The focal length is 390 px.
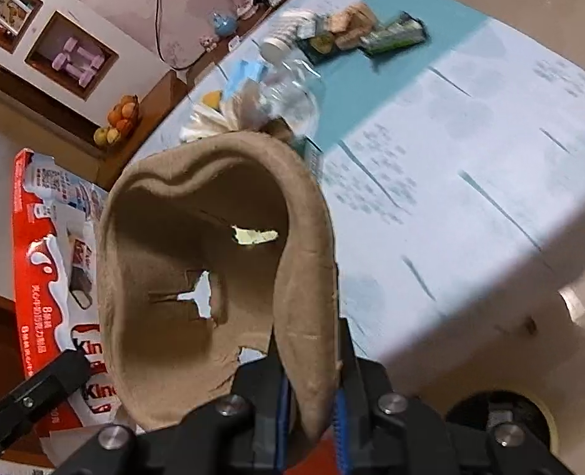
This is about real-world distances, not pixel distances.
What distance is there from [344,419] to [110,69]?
184.1 centimetres

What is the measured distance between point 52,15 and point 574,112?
6.197 feet

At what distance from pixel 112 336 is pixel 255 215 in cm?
7.0

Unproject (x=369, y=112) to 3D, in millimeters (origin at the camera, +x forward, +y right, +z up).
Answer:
(374, 79, 128)

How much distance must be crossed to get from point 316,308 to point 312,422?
28 mm

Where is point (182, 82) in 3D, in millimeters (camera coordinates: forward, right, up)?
(1585, -504, 700)

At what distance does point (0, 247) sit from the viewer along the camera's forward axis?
1885mm

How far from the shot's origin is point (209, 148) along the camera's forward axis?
107mm

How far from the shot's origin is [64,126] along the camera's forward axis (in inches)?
105.24

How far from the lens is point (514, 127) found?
26.3 cm

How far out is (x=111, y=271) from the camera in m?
0.131

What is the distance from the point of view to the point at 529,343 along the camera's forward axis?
0.700 m

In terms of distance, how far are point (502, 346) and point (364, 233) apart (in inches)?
24.98

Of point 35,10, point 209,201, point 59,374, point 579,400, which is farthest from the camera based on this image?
point 35,10

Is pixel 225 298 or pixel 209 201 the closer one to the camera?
pixel 209 201

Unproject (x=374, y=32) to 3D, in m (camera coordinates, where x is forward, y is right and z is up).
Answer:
(0.388, 0.093, 0.235)

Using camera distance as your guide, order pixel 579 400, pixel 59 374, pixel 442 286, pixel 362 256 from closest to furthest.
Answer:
1. pixel 59 374
2. pixel 442 286
3. pixel 362 256
4. pixel 579 400

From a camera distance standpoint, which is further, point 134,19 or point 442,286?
point 134,19

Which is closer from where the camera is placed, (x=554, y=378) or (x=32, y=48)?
(x=554, y=378)

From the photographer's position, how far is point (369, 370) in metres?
0.089

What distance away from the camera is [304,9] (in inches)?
22.73

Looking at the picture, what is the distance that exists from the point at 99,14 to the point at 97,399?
5.943 feet

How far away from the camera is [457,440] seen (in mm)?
67
